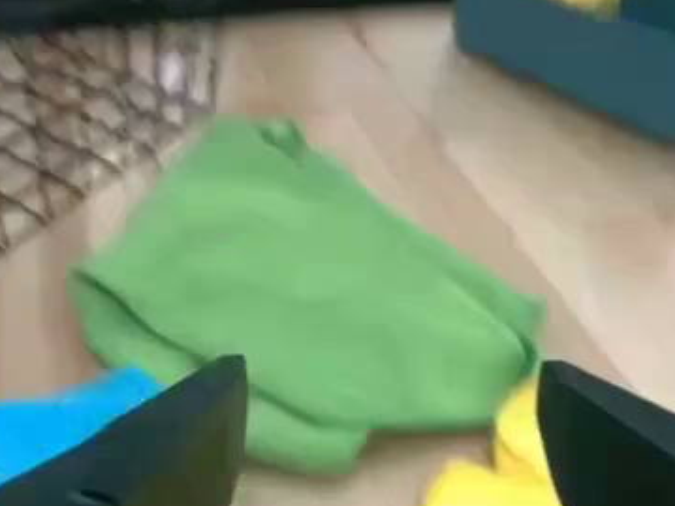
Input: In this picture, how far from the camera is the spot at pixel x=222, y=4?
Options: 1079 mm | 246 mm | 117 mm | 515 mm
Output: 515 mm
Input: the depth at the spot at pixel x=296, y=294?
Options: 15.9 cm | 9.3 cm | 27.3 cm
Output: 27.3 cm
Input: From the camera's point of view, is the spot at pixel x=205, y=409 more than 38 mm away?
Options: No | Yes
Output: Yes
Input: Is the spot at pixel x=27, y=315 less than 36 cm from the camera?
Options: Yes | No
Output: Yes
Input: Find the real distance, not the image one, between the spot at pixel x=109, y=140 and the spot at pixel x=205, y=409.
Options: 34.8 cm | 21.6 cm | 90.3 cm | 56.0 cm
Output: 34.8 cm
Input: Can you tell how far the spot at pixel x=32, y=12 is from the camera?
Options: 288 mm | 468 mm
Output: 468 mm
